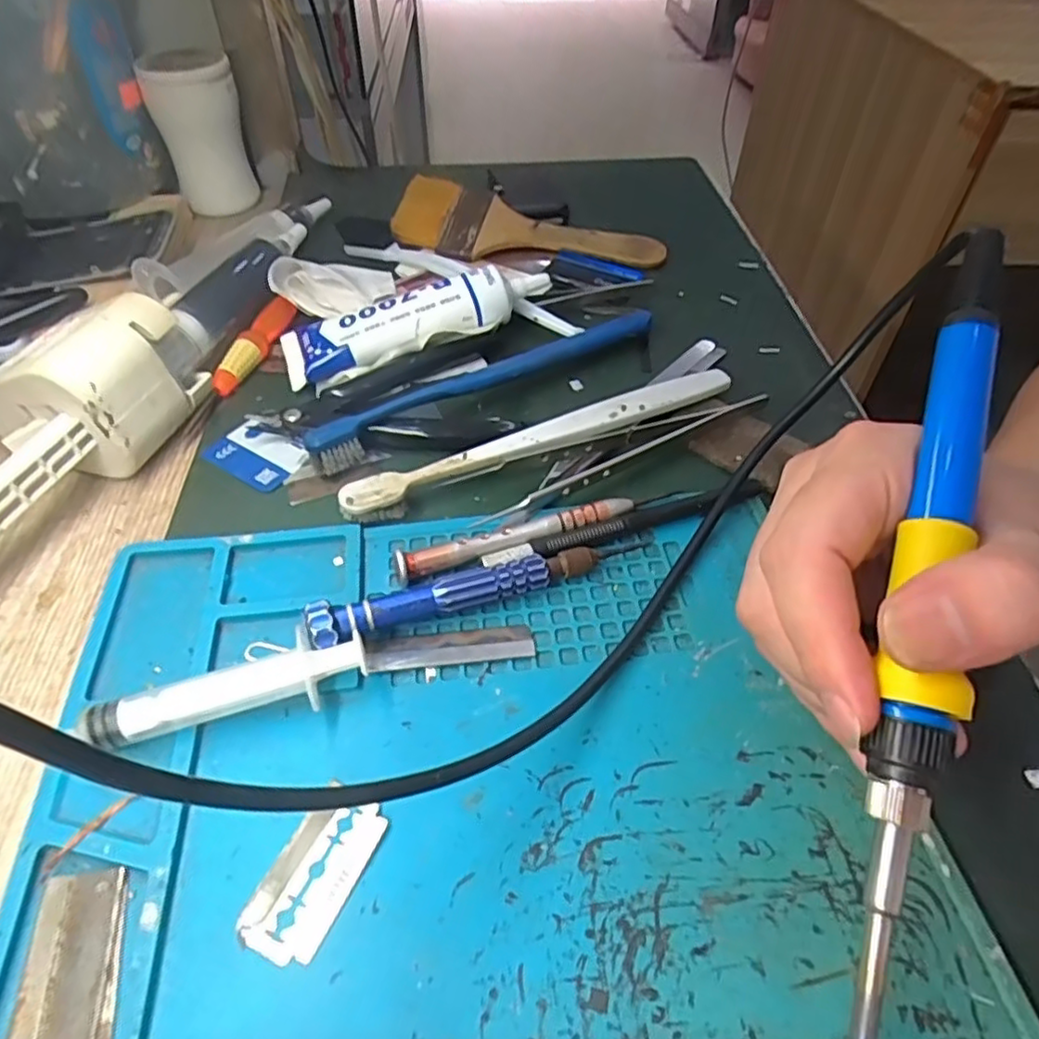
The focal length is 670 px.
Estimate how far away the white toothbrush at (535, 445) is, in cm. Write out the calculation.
Opposite edges: (338, 507), (728, 375)
Actual size across the view ≈ 17.6 cm
Size in pixels = sqrt((728 - 338)^2 + (507 - 375)^2) = 412 px
Depth = focal length * actual size / size in pixels = 670 * 17.6 / 412 = 28.6 cm
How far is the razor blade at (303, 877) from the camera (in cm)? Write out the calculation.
Opposite edges: (370, 805), (276, 966)
Actual size across the view ≈ 5.0 cm
Size in pixels = sqrt((370 - 276)^2 + (966 - 805)^2) = 186 px
Depth = focal length * actual size / size in pixels = 670 * 5.0 / 186 = 18.0 cm
